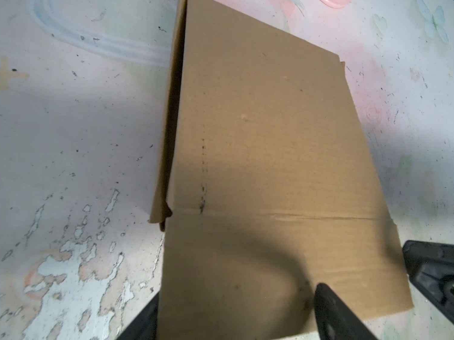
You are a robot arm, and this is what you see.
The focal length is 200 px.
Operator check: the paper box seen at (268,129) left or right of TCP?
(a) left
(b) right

(b)

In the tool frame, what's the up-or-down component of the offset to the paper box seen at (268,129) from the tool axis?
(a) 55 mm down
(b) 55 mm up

(b)

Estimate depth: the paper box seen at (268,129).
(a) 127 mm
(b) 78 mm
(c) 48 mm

(a)

